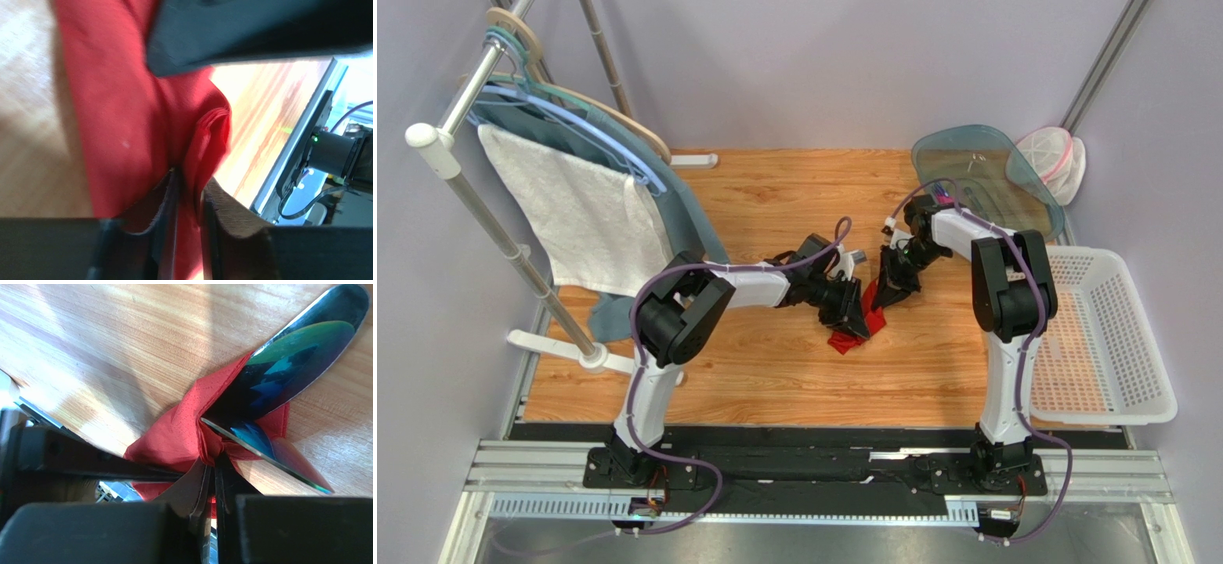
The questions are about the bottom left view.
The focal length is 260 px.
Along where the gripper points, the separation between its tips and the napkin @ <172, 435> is six millimetres.
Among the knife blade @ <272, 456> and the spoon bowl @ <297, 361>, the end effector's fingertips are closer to the knife blade.
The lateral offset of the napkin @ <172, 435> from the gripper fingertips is twenty-three millimetres left.
